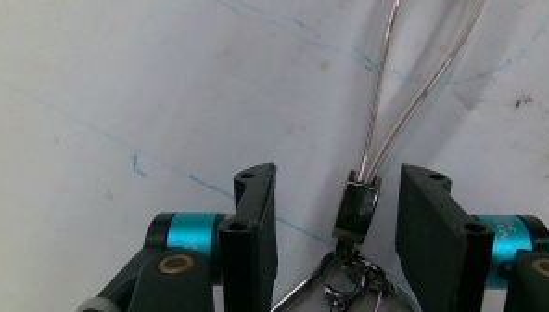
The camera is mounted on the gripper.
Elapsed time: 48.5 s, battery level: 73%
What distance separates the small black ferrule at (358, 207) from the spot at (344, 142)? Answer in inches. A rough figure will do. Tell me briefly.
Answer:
About 1 inch apart.
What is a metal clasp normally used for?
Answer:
Fastening or attaching things together.
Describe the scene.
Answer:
Two black gripper jaws with bright teal parts reach in from the bottom of the view. Between them, a looped cable runs into a small dark crimp, with shiny metal hardware below it. The pale surface behind has faint blue pen lines and some smudges.
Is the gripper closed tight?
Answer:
No, its jaws are open.
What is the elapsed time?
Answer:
The elapsed time is 48.5 s.
